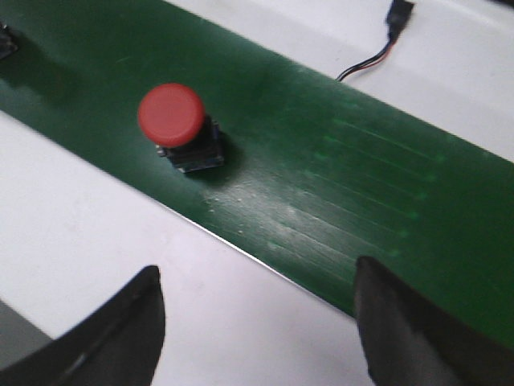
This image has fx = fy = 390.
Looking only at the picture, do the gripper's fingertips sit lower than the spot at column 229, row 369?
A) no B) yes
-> A)
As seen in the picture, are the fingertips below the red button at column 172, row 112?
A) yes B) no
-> A)
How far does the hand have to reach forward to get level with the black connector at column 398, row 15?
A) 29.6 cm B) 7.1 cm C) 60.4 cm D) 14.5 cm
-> A)
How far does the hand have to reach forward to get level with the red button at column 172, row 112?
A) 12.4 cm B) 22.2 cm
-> A)
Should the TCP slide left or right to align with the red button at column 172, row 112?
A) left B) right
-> A)
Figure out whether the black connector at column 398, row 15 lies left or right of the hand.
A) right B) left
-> A)
